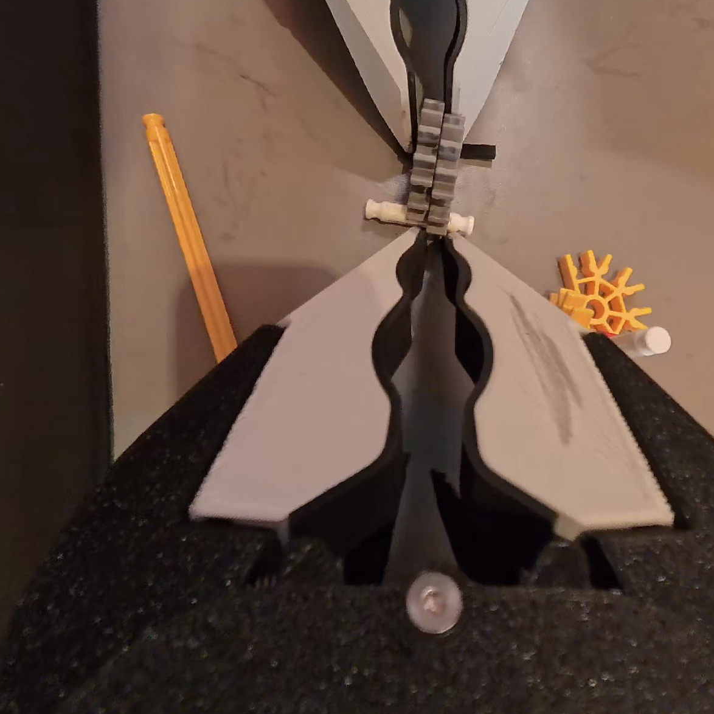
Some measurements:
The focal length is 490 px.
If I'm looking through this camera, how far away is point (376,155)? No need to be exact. 15 centimetres, roughly.
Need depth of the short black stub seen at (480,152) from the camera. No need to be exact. Approximately 15 centimetres.
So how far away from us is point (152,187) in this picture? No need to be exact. Roughly 15 centimetres.
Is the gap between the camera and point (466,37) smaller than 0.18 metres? Yes
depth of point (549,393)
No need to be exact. Roughly 8 centimetres from the viewpoint.
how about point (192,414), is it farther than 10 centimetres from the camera No
